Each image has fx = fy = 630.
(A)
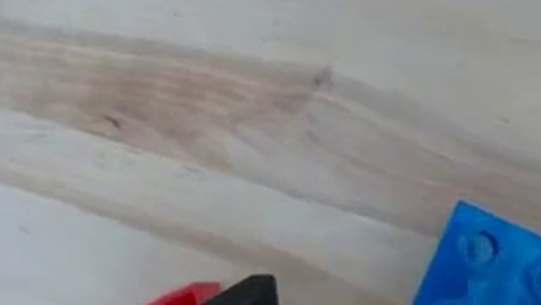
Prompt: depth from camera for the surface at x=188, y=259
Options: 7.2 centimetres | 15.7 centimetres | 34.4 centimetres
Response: 15.7 centimetres

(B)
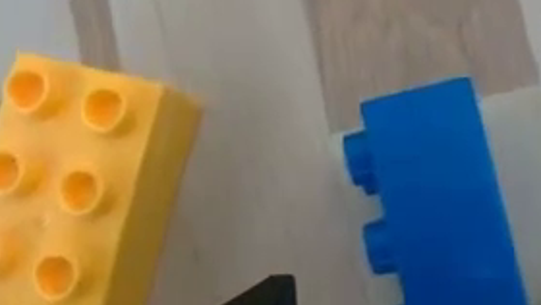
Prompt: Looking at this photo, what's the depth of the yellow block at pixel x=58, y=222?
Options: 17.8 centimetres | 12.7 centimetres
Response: 12.7 centimetres

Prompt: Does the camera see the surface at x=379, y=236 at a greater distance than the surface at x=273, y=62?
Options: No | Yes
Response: No

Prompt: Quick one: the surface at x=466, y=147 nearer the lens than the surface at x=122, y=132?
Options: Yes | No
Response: Yes

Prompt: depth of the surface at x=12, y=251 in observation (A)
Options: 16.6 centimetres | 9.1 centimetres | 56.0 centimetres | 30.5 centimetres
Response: 16.6 centimetres

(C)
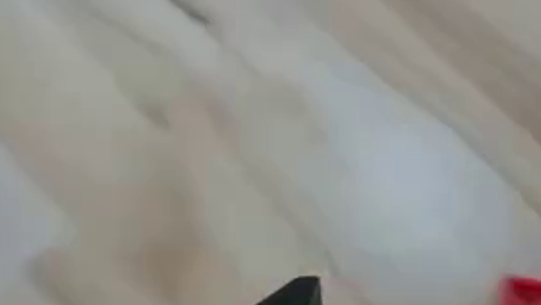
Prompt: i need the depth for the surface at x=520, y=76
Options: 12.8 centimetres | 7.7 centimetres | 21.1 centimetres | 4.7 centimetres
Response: 21.1 centimetres

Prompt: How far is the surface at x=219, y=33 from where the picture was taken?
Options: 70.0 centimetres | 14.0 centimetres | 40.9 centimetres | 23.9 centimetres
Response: 23.9 centimetres

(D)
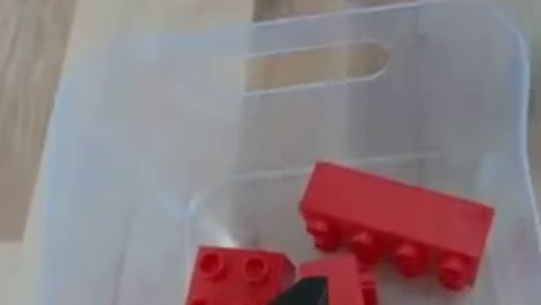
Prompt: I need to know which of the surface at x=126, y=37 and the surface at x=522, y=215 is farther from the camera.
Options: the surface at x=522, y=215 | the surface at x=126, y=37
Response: the surface at x=126, y=37

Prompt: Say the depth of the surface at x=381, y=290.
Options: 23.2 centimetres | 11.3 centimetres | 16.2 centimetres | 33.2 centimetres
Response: 23.2 centimetres

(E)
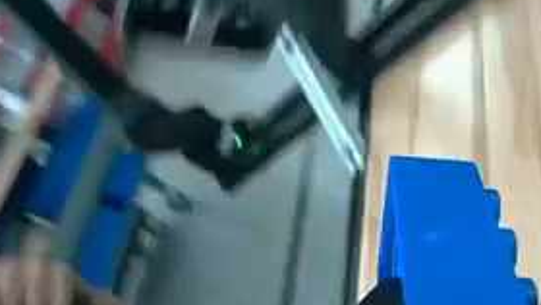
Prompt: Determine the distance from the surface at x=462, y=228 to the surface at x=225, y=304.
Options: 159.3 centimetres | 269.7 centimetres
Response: 269.7 centimetres

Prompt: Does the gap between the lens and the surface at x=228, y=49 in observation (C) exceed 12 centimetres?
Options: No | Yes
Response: Yes

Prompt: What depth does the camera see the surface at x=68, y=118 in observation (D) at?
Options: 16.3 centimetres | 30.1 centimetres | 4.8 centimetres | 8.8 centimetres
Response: 30.1 centimetres

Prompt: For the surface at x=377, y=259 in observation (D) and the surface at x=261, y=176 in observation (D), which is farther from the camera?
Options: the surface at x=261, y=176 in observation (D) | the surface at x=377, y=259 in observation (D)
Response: the surface at x=261, y=176 in observation (D)

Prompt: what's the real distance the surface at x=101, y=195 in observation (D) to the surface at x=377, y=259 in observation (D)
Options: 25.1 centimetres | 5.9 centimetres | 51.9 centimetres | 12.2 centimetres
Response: 12.2 centimetres

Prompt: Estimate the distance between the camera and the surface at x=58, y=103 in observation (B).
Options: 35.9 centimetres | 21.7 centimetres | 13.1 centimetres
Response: 13.1 centimetres

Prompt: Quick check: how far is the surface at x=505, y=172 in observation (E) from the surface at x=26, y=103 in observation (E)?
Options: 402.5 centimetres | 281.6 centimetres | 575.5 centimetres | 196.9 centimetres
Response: 281.6 centimetres

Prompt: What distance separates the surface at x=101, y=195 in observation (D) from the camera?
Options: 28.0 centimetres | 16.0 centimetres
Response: 28.0 centimetres

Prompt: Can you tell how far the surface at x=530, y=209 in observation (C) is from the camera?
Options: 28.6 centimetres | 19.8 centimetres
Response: 19.8 centimetres

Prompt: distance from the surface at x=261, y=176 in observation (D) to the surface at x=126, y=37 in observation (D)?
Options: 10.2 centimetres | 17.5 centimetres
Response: 10.2 centimetres

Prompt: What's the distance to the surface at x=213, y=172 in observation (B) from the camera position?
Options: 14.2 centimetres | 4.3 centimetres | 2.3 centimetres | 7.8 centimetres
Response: 14.2 centimetres

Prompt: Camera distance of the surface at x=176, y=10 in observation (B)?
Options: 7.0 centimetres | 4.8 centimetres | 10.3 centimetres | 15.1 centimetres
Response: 15.1 centimetres

